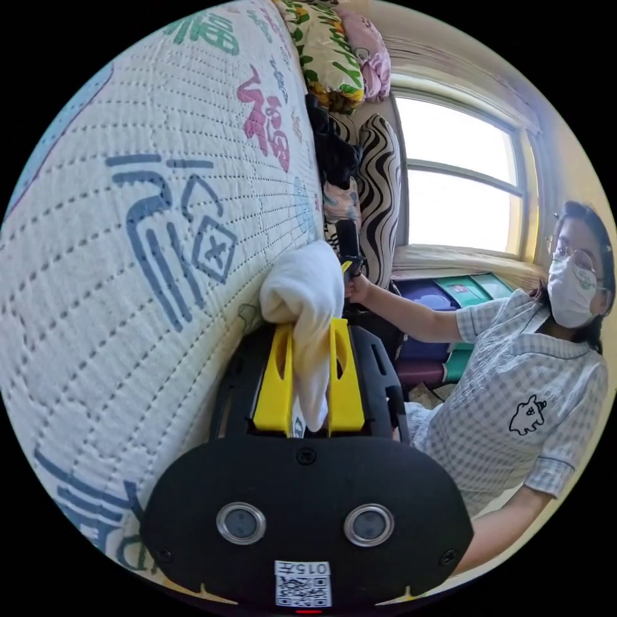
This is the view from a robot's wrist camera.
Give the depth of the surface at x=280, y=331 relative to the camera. Estimated at 10.6 cm.
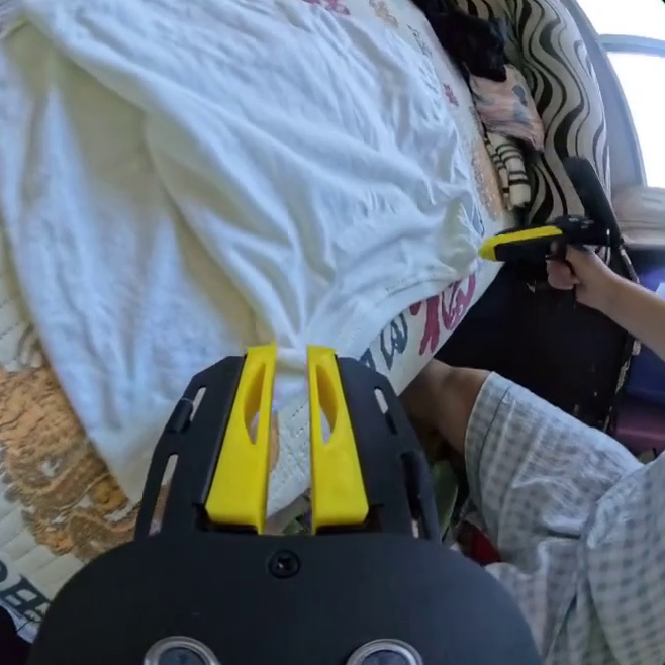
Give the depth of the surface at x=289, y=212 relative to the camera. Estimated at 18.9 cm.
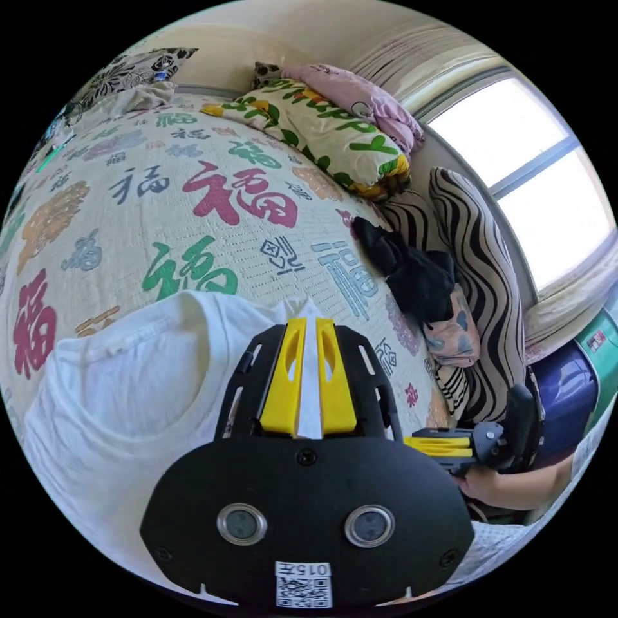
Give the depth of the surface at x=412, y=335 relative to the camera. Estimated at 45.4 cm.
